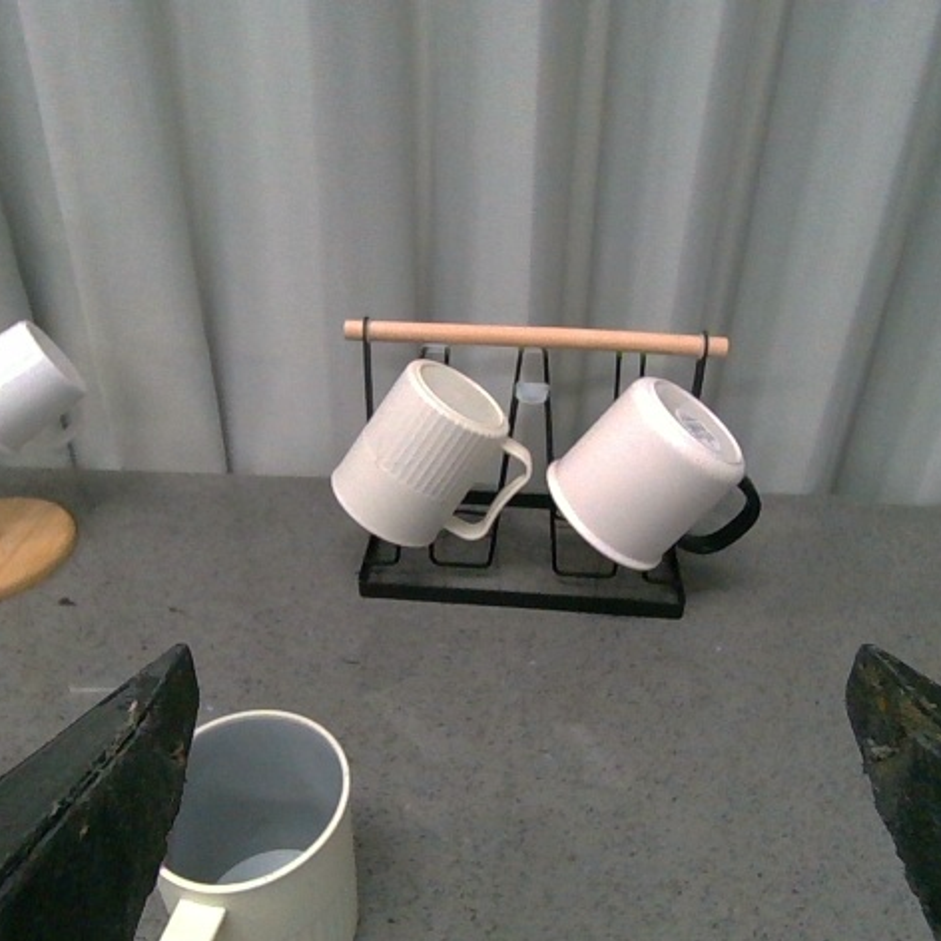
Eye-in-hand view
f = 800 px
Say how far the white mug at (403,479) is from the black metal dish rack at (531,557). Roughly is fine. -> I get 15 cm.
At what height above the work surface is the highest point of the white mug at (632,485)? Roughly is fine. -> It reaches 16 cm.
